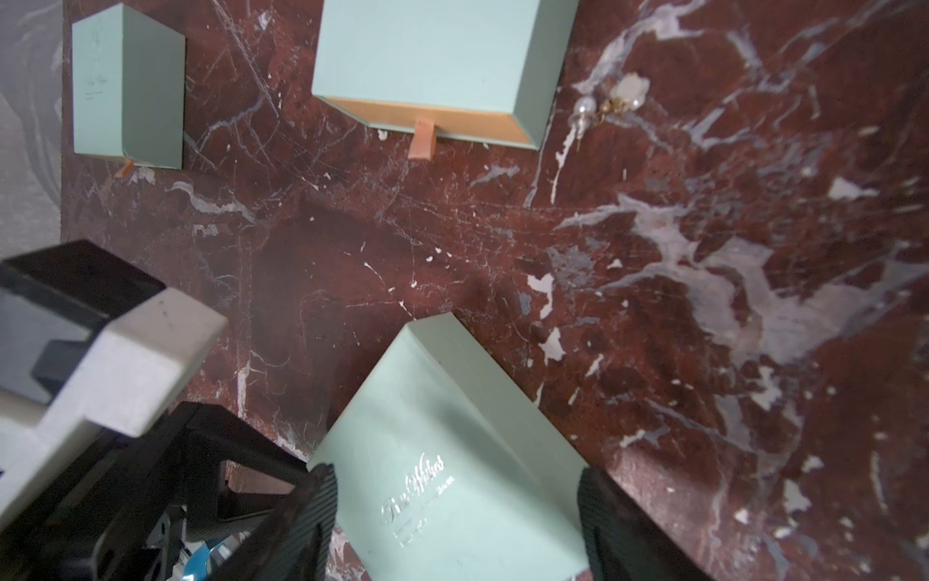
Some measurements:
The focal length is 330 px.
(1) Figure out the distance from the fingertips to the box @ (459,470). Use cm.
Solution: 2.1 cm.
(2) Could you estimate how far the marble @ (685,273) is from the camera (cm)?
Solution: 11.1 cm.
(3) How should the TCP move vertically in its camera image, up or down, to point straight at the marble @ (685,273)?
Solution: Up.
